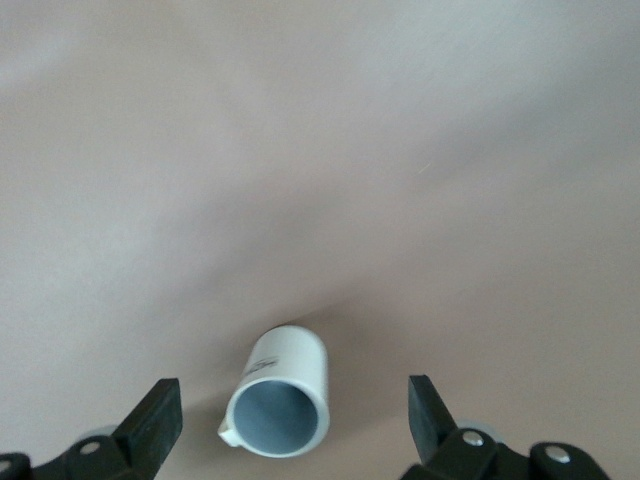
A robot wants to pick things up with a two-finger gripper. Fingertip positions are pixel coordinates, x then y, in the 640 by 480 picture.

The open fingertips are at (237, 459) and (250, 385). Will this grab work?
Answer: No

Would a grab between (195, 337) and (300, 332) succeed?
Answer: No

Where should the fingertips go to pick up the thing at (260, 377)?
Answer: [[228, 386], [327, 369]]

